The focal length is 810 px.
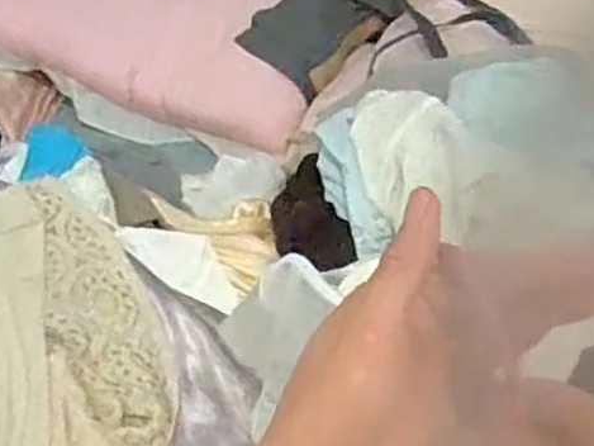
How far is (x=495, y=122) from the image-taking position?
2.925ft

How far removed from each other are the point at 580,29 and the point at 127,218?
82.7cm

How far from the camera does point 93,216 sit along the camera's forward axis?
2.794 ft

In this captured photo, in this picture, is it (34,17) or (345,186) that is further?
(34,17)

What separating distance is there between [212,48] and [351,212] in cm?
48.7

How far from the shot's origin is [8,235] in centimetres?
82.1

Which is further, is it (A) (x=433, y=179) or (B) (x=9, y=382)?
(A) (x=433, y=179)

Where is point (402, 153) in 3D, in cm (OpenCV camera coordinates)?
(11.8, -7.8, 90.6)

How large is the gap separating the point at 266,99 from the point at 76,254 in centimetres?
50.1

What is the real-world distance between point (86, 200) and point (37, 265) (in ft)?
0.332

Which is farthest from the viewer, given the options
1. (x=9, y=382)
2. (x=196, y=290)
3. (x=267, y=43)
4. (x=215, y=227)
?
(x=267, y=43)

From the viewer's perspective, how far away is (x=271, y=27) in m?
1.268

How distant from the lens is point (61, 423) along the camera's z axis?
2.353 ft

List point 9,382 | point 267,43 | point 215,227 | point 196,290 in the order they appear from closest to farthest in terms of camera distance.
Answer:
point 9,382, point 196,290, point 215,227, point 267,43

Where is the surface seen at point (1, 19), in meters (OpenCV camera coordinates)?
(-0.479, -0.331, 1.325)

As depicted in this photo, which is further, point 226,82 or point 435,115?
point 226,82

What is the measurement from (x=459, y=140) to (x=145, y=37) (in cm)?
63.9

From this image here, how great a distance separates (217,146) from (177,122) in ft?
0.254

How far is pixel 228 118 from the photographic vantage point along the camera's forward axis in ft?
4.113

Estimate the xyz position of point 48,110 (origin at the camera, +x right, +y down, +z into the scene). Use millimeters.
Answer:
(-412, -186, 1352)

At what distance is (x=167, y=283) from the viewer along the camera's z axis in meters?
0.827

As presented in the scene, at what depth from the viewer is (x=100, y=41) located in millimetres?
1317

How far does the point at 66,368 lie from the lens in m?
0.751
